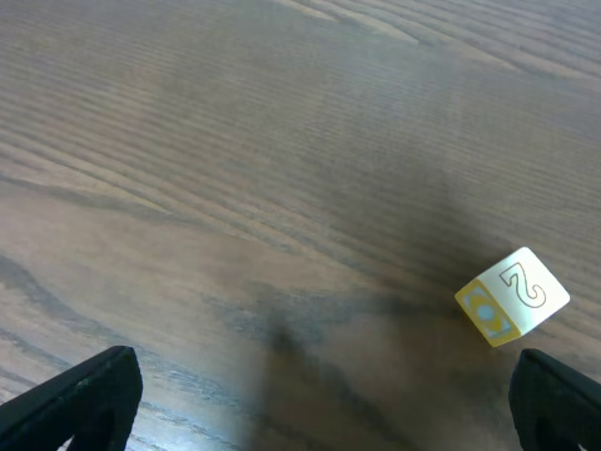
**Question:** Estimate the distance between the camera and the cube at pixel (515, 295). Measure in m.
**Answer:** 0.171

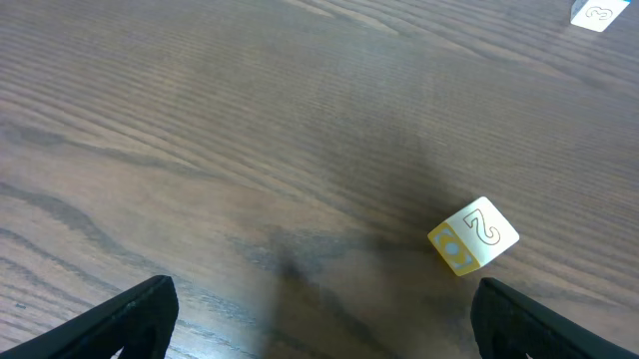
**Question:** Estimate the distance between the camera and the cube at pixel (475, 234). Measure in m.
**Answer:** 0.171

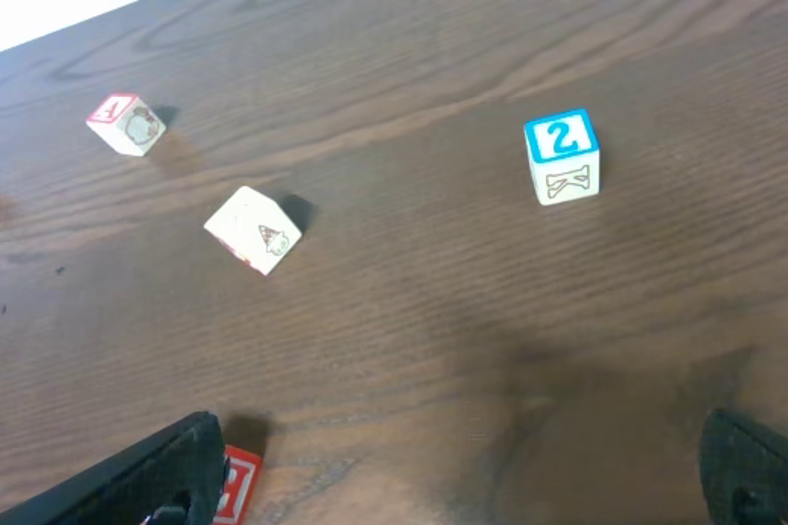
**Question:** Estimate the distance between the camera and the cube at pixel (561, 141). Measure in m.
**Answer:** 0.222

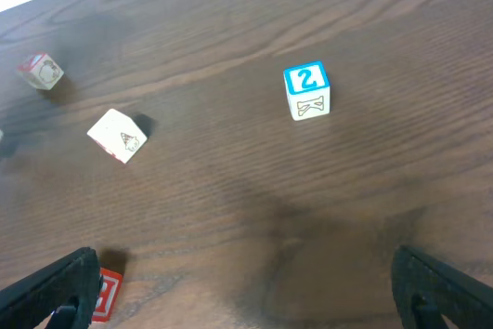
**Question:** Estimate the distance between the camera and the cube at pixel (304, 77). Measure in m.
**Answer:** 0.224

